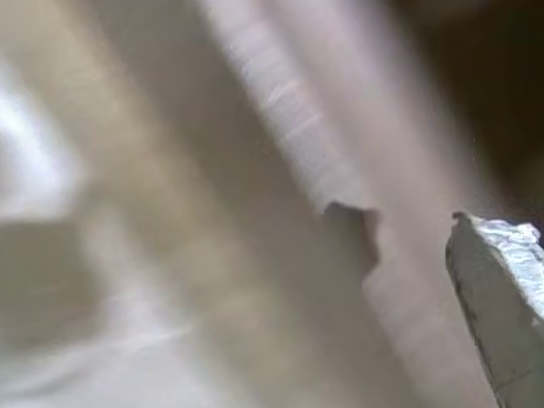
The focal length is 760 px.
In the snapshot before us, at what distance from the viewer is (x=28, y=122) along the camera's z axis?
568 millimetres

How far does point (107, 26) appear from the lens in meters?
0.579

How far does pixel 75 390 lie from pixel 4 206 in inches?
6.41

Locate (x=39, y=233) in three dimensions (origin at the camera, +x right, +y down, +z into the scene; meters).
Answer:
(-0.183, 0.022, 0.578)

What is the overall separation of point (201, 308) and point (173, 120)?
0.153 m

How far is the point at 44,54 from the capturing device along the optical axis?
567 millimetres

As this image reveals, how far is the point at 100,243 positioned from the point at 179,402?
15.0 cm

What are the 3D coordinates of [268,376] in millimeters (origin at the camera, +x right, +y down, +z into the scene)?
(-4, 141, 626)

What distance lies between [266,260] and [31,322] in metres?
0.197

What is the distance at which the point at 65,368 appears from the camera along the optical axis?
0.593 meters

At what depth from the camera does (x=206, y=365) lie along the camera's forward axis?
2.056 feet

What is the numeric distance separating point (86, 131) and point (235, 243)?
150 millimetres

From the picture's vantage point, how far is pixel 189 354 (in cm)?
62.2

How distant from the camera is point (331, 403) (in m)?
0.631

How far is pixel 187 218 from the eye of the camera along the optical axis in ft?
2.004

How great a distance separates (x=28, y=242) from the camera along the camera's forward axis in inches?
22.66

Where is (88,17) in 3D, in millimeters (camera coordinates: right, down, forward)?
(-140, -142, 575)
